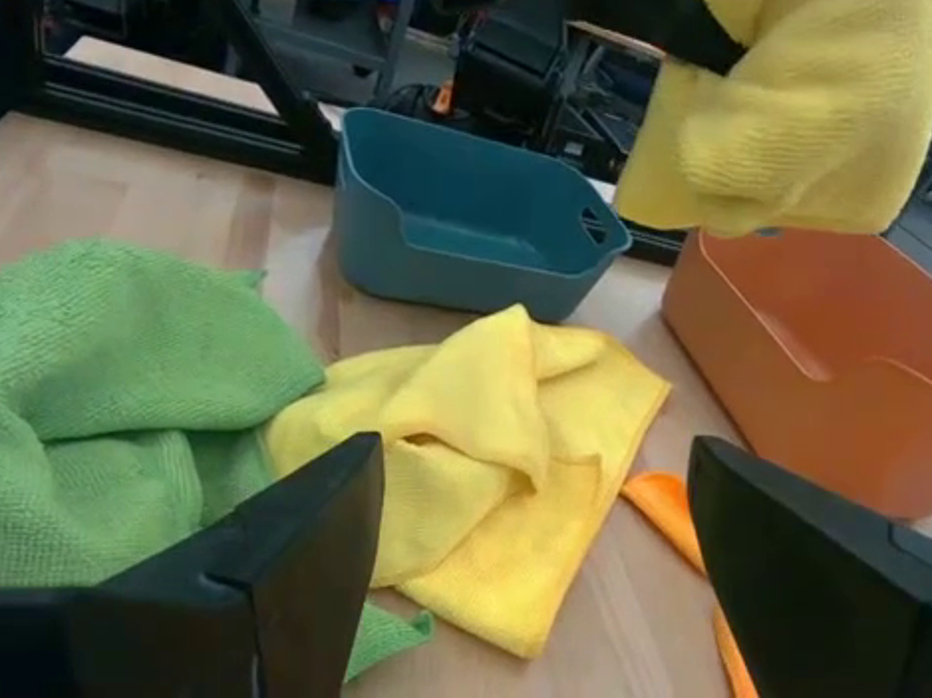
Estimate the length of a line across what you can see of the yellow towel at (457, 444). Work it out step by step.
True span ≈ 15.4 cm
Edge pixels: (326, 380), (604, 516)
Apparent span = √((604 − 326)² + (516 − 380)²) = 309 px
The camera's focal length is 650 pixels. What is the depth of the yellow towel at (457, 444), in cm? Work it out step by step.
Distance = focal length × true span / apparent span = 650 × 15.4 / 309 = 32.4 cm
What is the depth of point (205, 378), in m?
0.274
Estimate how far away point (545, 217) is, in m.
0.530
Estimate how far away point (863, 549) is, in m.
0.067
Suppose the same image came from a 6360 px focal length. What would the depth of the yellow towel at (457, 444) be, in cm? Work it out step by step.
Distance = focal length × true span / apparent span = 6360 × 15.4 / 309 = 317.0 cm
